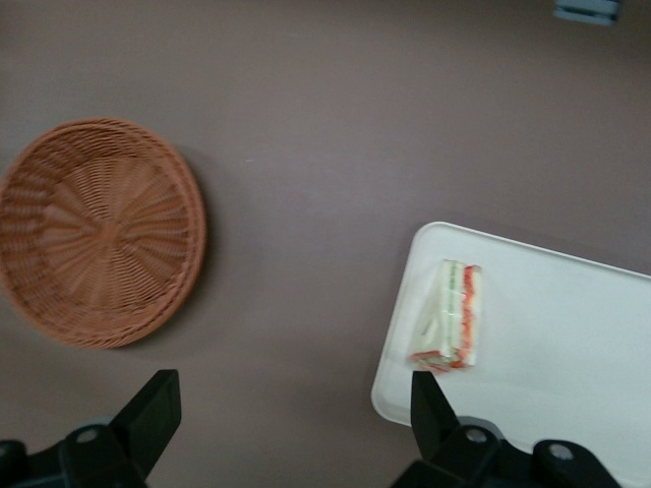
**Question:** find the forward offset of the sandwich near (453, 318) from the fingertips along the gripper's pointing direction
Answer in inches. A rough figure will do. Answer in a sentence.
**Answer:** Moving straight along its axis, the tool tip reaches the level of the sandwich near (453, 318) after 11 in.

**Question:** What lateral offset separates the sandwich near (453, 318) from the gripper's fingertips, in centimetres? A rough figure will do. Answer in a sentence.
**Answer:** Taken left-right from the claw, the sandwich near (453, 318) is located 16 cm to the right.

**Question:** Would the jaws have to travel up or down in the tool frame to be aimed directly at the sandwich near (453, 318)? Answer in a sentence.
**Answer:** For pointing at the sandwich near (453, 318), the required vertical shift in the end effector's frame is down.

